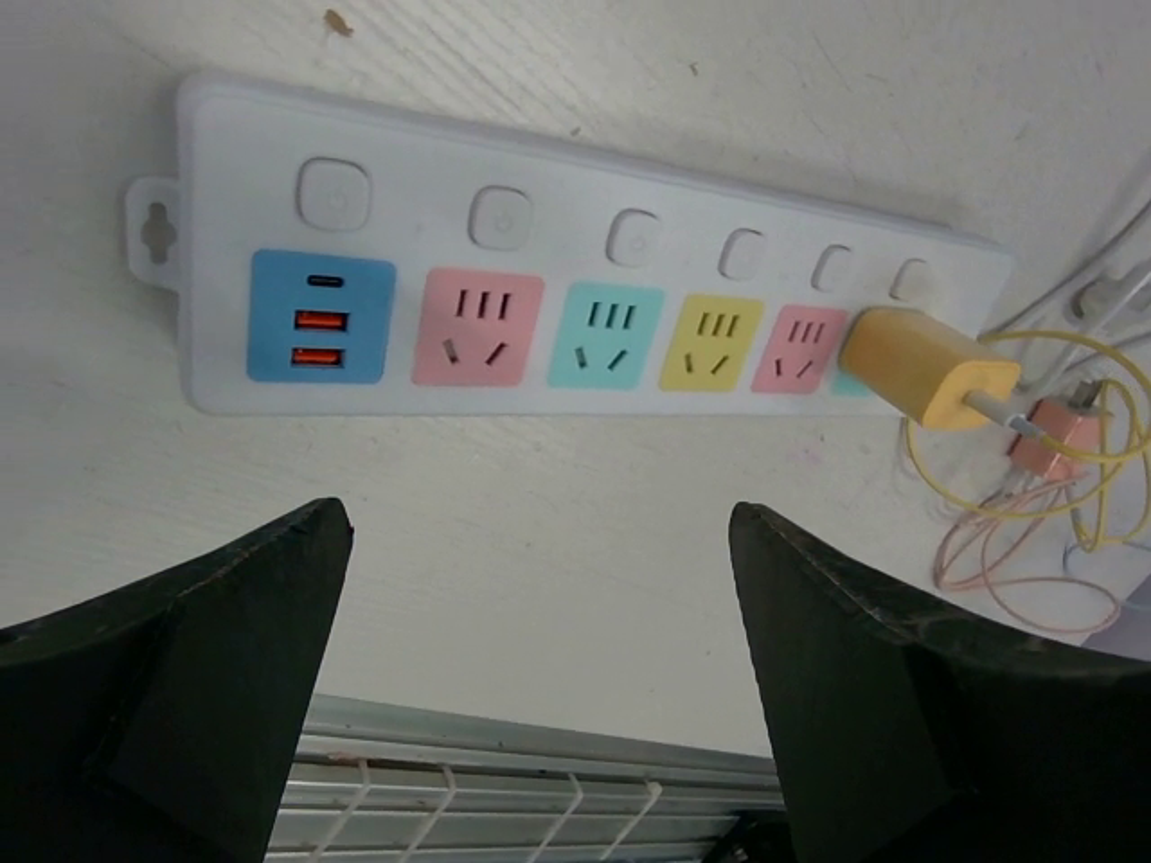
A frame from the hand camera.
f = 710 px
**To lose sight of the yellow plug as quickly as possible by panning, which way should the camera go, left or right?**
left

**If a cursor that belongs on the yellow plug sat on the white power strip instead, which way would it be off, right or left?**
left

**If only the right half of the picture were kept, would the white power strip be cropped out?**
yes

